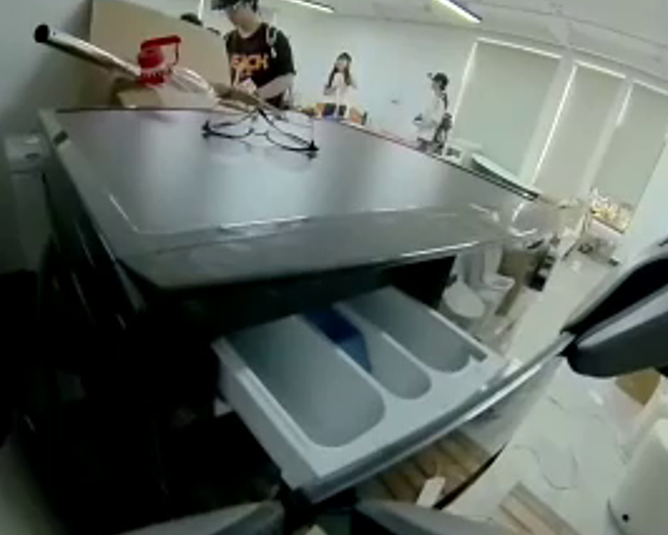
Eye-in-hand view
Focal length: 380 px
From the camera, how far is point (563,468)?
Approximately 1473 millimeters.
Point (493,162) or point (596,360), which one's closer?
Point (596,360) is in front.
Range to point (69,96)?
Its depth is about 1172 millimeters.
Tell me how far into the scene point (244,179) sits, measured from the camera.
Approximately 298 millimeters.
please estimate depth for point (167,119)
490 millimeters or so.
